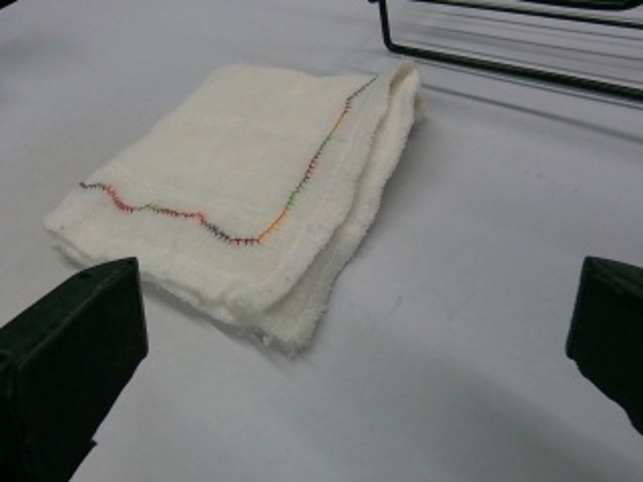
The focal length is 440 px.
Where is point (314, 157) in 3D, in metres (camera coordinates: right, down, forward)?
(-0.003, -0.036, 0.190)

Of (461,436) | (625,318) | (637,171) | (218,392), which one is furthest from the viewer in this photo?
(637,171)

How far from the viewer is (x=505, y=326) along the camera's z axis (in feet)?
0.471

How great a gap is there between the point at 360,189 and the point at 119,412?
12.2 cm

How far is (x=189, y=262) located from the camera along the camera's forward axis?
0.556ft

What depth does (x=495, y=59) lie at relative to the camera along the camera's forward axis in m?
0.240

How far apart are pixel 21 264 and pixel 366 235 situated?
17.2 cm

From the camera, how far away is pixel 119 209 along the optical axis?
197 mm

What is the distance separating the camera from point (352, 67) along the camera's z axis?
26.3cm

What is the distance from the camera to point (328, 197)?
17.4 centimetres

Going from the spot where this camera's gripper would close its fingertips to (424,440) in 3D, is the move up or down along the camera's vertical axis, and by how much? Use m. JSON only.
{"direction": "down", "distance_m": 0.052}

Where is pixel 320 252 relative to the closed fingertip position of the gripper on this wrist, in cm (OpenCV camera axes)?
(-0.7, -0.2, 5.3)

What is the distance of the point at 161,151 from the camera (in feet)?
0.713

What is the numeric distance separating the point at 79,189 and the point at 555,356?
0.214 meters

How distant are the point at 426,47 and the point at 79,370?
258 mm

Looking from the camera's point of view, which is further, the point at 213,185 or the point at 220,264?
the point at 213,185

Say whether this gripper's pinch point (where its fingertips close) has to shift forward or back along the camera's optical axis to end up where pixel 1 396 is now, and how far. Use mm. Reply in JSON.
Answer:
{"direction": "back", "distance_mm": 58}

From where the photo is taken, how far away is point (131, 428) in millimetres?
147

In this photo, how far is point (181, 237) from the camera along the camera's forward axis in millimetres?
178

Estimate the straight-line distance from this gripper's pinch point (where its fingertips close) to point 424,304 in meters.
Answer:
0.054

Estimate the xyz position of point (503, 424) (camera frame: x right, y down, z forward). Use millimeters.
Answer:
(52, 53, 125)

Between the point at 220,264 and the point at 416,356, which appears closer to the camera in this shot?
the point at 416,356

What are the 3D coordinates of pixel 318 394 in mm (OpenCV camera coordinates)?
(-1, 50, 142)

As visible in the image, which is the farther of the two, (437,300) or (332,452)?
(437,300)

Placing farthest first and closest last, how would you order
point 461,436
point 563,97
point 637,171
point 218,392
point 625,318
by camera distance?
1. point 563,97
2. point 637,171
3. point 218,392
4. point 461,436
5. point 625,318

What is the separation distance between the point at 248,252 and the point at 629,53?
8.38 inches
